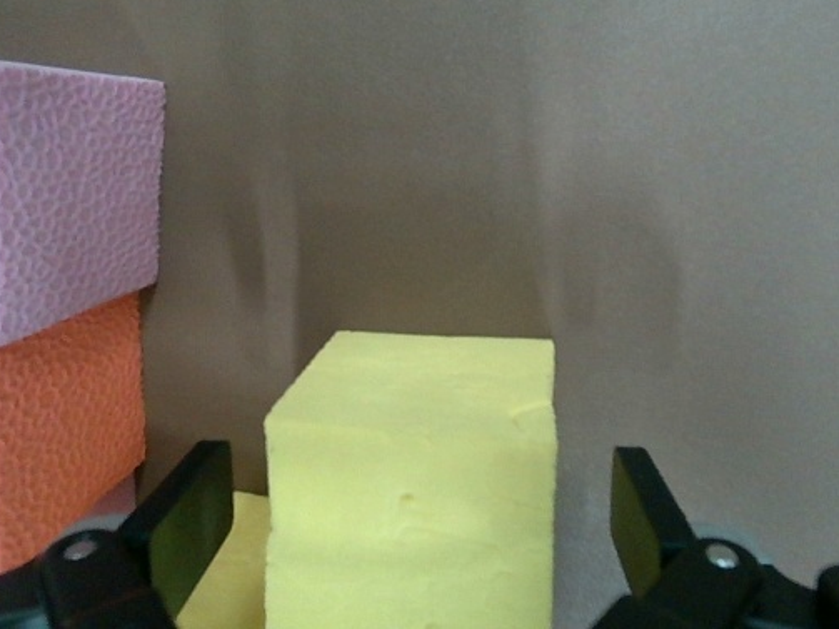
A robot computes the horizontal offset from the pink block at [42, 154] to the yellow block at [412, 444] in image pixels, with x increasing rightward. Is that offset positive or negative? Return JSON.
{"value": "positive"}
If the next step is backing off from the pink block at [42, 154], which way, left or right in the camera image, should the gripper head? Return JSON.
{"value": "right"}
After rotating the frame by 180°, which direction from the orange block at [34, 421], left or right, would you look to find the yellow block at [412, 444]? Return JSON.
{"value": "left"}
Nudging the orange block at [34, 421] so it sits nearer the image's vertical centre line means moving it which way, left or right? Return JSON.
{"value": "right"}
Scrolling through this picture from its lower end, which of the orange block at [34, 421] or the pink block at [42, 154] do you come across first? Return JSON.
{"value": "the orange block"}
